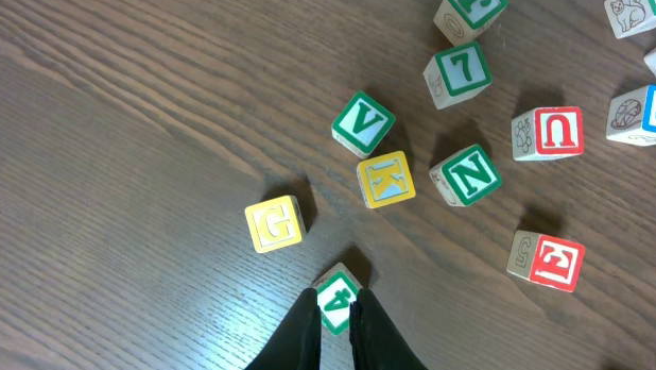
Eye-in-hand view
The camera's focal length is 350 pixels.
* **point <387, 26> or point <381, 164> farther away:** Point <387, 26>
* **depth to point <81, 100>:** 10.1 in
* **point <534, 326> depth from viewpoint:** 9.3 in
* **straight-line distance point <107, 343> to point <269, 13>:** 10.4 in
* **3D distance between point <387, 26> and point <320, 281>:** 7.4 in
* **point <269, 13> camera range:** 10.0 in
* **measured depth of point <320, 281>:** 9.1 in
